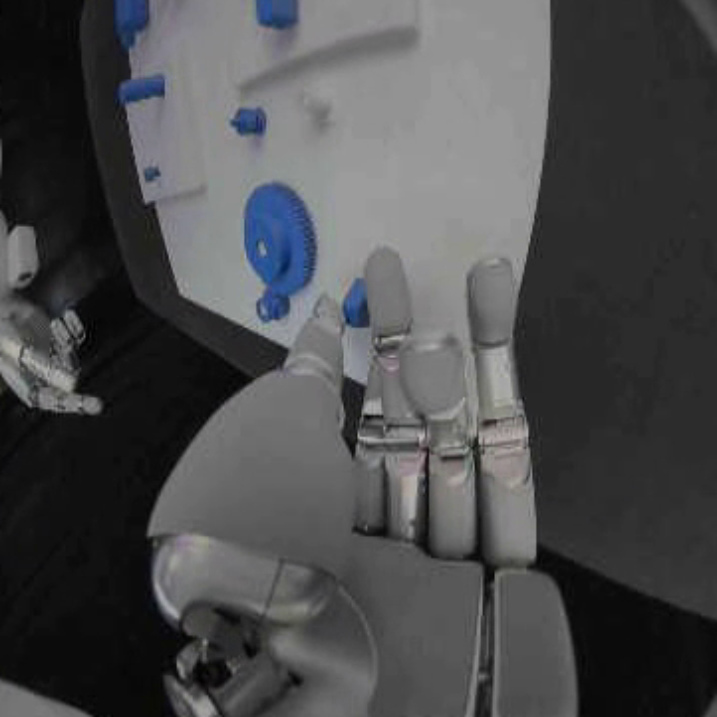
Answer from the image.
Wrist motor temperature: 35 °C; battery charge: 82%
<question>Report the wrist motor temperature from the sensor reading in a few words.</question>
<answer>35 °C</answer>
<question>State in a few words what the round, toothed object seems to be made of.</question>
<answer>Blue plastic</answer>
<question>Camera distance of the gear @ column 277, row 231? Use cm. Answer in a sentence.</question>
<answer>The gear @ column 277, row 231 sits about 15.5 centimetres away.</answer>
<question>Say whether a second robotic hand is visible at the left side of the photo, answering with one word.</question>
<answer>Yes</answer>
<question>in the picture how much farther away pixel column 155, row 346 is than pixel column 376, row 151
Use cm. Tell me briefly.</question>
<answer>96.9 centimetres, approximately.</answer>
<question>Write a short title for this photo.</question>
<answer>Robot hand reaching over blue parts</answer>
<question>Give the depth of pixel column 147, row 338 relative to the camera. Use cm. Answer in a sentence.</question>
<answer>The camera is 114.9 centimetres from pixel column 147, row 338.</answer>
